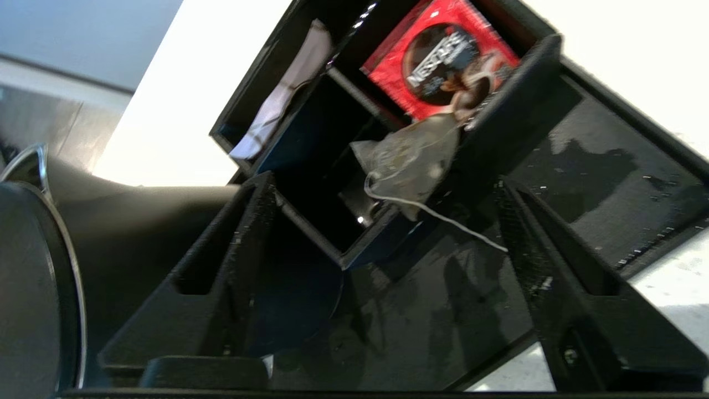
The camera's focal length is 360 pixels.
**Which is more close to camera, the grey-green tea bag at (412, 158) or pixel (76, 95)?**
grey-green tea bag at (412, 158)

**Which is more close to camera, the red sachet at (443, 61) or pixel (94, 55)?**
red sachet at (443, 61)

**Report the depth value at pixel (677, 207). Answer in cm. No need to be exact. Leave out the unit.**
19

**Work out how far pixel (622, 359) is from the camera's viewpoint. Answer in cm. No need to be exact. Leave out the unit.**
7

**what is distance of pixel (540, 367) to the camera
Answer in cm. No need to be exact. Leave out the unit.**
23

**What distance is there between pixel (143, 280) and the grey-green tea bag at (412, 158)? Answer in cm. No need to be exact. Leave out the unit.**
13

